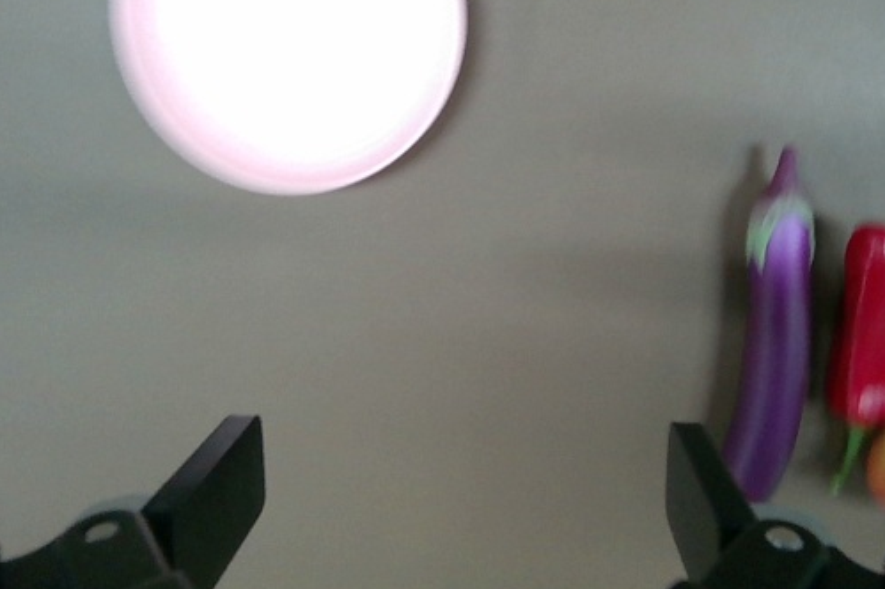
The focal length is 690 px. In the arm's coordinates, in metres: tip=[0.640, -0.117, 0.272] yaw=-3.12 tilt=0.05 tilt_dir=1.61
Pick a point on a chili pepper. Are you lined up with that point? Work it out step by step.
Chili pepper: at (864, 378)
Spot straight below the gripper: (492, 237)
Error right in the image ~ 0.223 m
Error up in the image ~ -0.084 m
Image right, in the arm's axes = (cos(yaw), sin(yaw)) = (cos(-3.12), sin(-3.12)) = (-1.000, -0.022)
Image up, in the arm's axes = (-sin(yaw), cos(yaw)) = (0.022, -1.000)
Move = error right * image right + error up * image up = 0.223 * (-1.000, -0.022) + (-0.084) * (0.022, -1.000) = (-0.225, 0.079) m
New position = tip + move = (0.640, -0.117) + (-0.225, 0.079) = (0.415, -0.038) m
Length of the move = sqrt((-0.225)**2 + 0.079**2) = 0.238 m
Lined up (within 0.02 m)? 0.238 >= 0.02, so no
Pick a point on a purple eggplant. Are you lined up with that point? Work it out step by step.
Purple eggplant: at (758, 449)
Spot straight below the gripper: (492, 237)
Error right in the image ~ 0.161 m
Error up in the image ~ -0.129 m
Image right, in the arm's axes = (cos(yaw), sin(yaw)) = (cos(-3.12), sin(-3.12)) = (-1.000, -0.022)
Image up, in the arm's axes = (-sin(yaw), cos(yaw)) = (0.022, -1.000)
Move = error right * image right + error up * image up = 0.161 * (-1.000, -0.022) + (-0.129) * (0.022, -1.000) = (-0.164, 0.125) m
New position = tip + move = (0.640, -0.117) + (-0.164, 0.125) = (0.476, 0.008) m
Length of the move = sqrt((-0.164)**2 + 0.125**2) = 0.206 m
Lined up (within 0.02 m)? 0.206 >= 0.02, so no
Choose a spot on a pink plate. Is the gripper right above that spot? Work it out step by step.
Pink plate: at (288, 15)
Spot straight below the gripper: (492, 237)
Error right in the image ~ -0.119 m
Error up in the image ~ 0.141 m
Image right, in the arm's axes = (cos(yaw), sin(yaw)) = (cos(-3.12), sin(-3.12)) = (-1.000, -0.022)
Image up, in the arm's axes = (-sin(yaw), cos(yaw)) = (0.022, -1.000)
Move = error right * image right + error up * image up = -0.119 * (-1.000, -0.022) + 0.141 * (0.022, -1.000) = (0.122, -0.138) m
New position = tip + move = (0.640, -0.117) + (0.122, -0.138) = (0.762, -0.255) m
Length of the move = sqrt(0.122**2 + (-0.138)**2) = 0.184 m
Lined up (within 0.02 m)? 0.184 >= 0.02, so no
